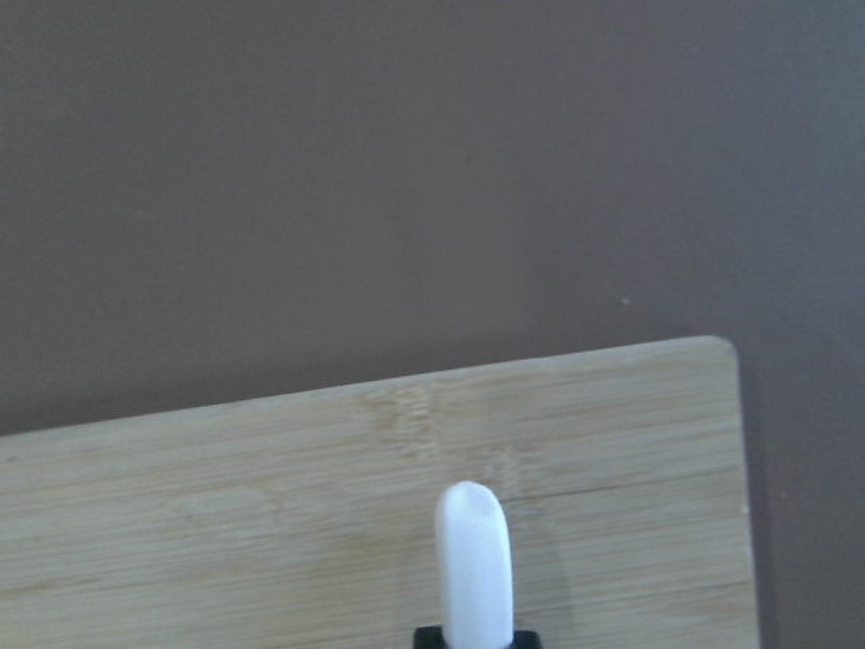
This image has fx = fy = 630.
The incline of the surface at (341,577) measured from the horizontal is 0°.
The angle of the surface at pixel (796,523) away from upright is 90°.
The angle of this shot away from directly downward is 3°.
